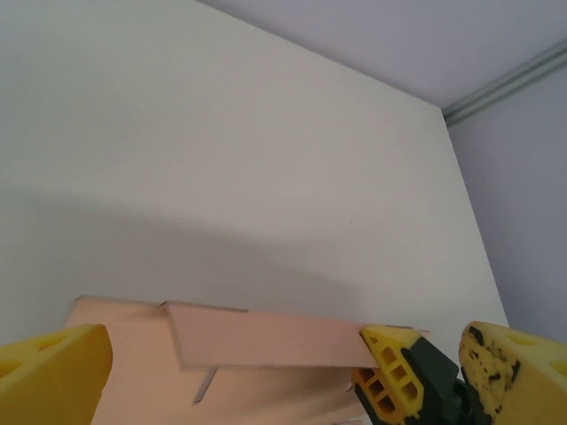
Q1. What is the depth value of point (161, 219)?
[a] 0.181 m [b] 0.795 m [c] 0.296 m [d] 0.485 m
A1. c

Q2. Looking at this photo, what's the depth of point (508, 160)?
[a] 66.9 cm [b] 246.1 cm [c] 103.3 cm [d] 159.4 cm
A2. a

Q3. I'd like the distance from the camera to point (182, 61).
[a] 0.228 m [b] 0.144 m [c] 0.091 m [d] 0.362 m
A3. d

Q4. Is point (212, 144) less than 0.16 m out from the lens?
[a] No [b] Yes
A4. a

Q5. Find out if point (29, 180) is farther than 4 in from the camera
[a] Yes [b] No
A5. a

